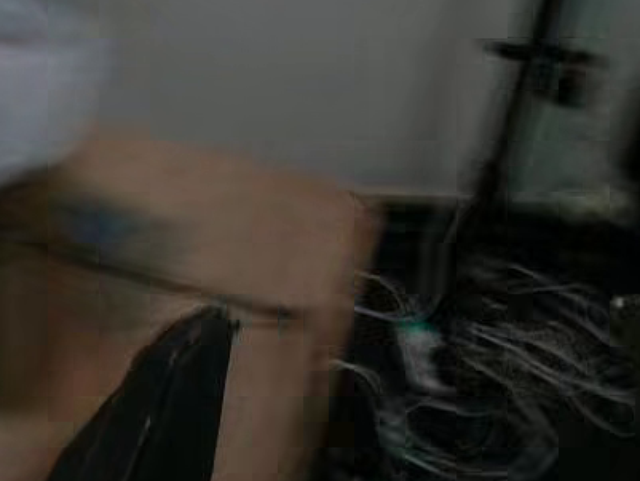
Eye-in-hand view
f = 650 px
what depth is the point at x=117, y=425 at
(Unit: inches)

3.1

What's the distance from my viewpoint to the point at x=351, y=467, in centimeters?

100.4

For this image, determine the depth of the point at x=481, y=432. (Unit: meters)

1.094

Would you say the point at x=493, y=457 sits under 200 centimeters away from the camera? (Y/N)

Y.

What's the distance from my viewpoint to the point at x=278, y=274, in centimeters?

32.4

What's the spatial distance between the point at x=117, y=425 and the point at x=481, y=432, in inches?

43.3

